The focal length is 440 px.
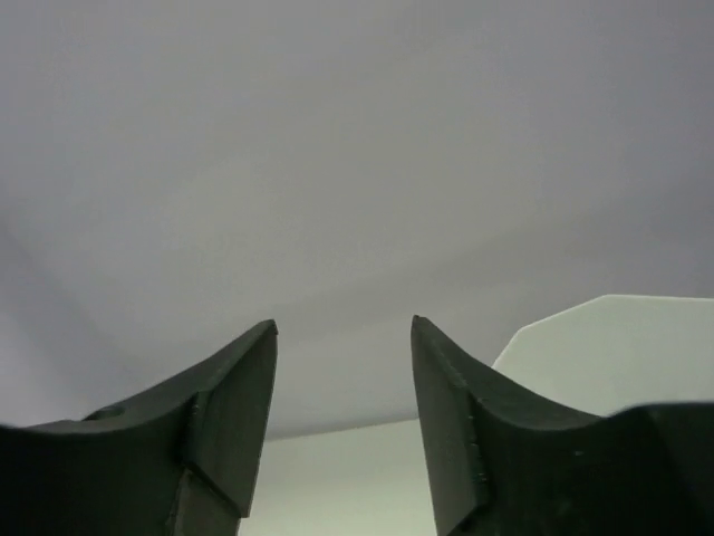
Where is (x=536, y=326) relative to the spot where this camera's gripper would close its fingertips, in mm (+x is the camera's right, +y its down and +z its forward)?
(169, 32, 259)

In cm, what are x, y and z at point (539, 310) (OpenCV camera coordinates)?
(25.8, 5.7, 63.0)

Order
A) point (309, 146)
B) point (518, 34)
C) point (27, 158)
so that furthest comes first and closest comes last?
point (27, 158)
point (309, 146)
point (518, 34)

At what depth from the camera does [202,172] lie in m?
0.66

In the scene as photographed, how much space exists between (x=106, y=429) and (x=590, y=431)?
0.06 m

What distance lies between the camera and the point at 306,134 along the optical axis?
59.0 cm

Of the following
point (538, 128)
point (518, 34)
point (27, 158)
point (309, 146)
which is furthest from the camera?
point (27, 158)

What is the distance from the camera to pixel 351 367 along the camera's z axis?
30.96 inches

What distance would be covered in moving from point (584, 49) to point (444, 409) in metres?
0.51

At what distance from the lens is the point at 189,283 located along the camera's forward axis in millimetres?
790

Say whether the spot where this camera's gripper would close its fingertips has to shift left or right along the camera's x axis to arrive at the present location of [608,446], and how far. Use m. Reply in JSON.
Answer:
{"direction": "right", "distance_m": 0.026}

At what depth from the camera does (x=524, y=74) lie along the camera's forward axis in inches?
19.22

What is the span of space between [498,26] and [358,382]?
23.19 inches

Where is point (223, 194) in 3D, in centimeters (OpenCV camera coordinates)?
(-20.7, -11.7, 67.3)

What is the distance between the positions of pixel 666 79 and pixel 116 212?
2.623 feet

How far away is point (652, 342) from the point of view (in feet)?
1.21

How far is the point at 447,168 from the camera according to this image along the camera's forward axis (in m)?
0.56

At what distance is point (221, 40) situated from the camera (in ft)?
1.82

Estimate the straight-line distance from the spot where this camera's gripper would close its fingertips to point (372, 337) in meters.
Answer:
0.60

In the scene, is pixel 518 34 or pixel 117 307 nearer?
pixel 518 34

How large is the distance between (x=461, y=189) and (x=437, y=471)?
51.1cm

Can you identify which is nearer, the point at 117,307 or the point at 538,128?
the point at 538,128

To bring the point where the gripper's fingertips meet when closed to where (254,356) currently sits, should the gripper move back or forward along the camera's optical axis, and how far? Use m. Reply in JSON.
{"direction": "back", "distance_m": 0.033}

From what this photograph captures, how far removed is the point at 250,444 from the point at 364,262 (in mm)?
565

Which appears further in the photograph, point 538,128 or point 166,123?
point 166,123

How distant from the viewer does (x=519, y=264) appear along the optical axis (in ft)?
1.98

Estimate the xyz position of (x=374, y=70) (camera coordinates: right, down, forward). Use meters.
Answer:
(0.018, -0.241, 0.527)
